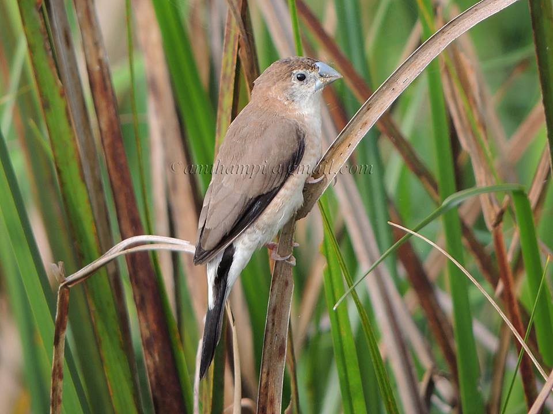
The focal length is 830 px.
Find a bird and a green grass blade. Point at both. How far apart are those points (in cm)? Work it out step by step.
Bird: at (258, 178), depth: about 27.8 cm
Green grass blade: at (432, 217), depth: about 22.3 cm
Offset across the image: about 5.0 cm
Depth offset = 27.8 - 22.3 = 5.5 cm
Total distance = sqrt(offset across the image^2 + depth offset^2) = sqrt(5.0^2 + 5.5^2) = 7.4 cm
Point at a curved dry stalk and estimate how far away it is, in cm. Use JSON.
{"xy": [483, 292], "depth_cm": 24.1}
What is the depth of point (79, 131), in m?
0.284
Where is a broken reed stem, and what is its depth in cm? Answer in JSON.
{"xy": [514, 311], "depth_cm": 28.4}
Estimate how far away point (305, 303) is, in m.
0.317
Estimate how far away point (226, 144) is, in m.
0.277
